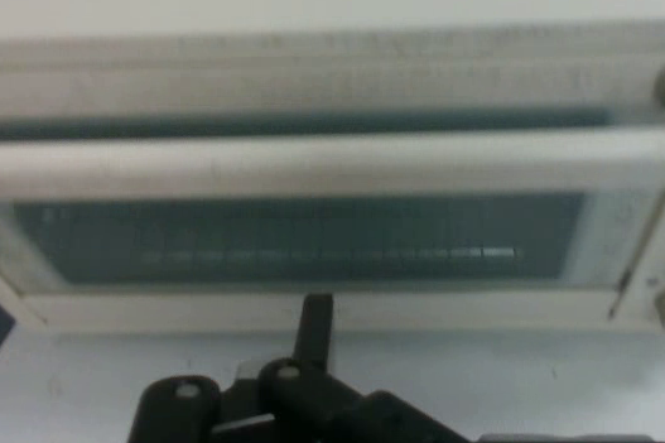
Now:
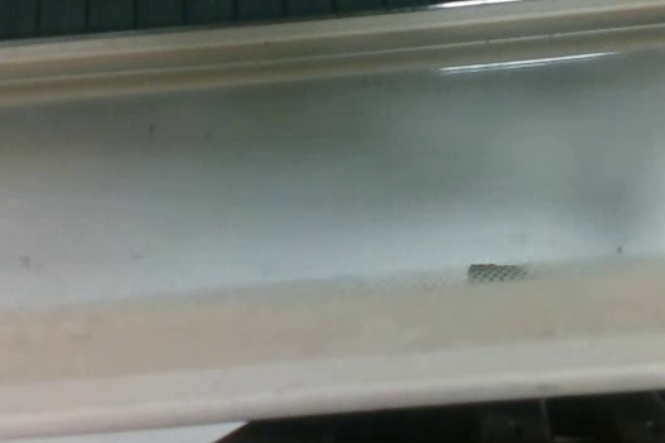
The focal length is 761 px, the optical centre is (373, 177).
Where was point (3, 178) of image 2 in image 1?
[88, 381]
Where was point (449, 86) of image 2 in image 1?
[399, 342]
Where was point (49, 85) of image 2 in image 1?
[131, 320]
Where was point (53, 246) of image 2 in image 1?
[114, 434]
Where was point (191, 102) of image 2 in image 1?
[222, 338]
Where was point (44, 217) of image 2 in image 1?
[111, 412]
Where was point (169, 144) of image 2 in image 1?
[203, 367]
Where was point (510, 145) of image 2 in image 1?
[435, 390]
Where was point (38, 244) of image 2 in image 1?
[104, 431]
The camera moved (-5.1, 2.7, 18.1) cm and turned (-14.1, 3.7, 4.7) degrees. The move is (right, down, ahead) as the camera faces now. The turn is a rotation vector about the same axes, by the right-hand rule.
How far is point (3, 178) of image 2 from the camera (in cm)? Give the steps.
Match in image 1: (88, 381)
Lens distortion: small
Corrected for the turn = (88, 381) rotated by (14.1, -3.7, -4.7) degrees = (53, 216)
Disparity in x = 53 - 3 = 50 px
Pixels from centre = 53 - 373 = -320 px
Depth = (focal length * move right - pixels from centre * move ahead) / disparity = (761 * (-5.1) - (-320) * 18.1) / 50 = (-3881.1 - (-5792)) / 50 = 1910.9 / 50 = 38.2 cm
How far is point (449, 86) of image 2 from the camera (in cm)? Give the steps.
Match in image 1: (399, 342)
Lens distortion: small
Corrected for the turn = (399, 342) rotated by (14.1, -3.7, -4.7) degrees = (355, 152)
Disparity in x = 355 - 449 = -94 px
Pixels from centre = 355 - 373 = -18 px
Depth = (focal length * move right - pixels from centre * move ahead) / disparity = (761 * (-5.1) - (-18) * 18.1) / (-94) = (-3881.1 - (-325.8)) / (-94) = -3555.3 / (-94) = 37.8 cm
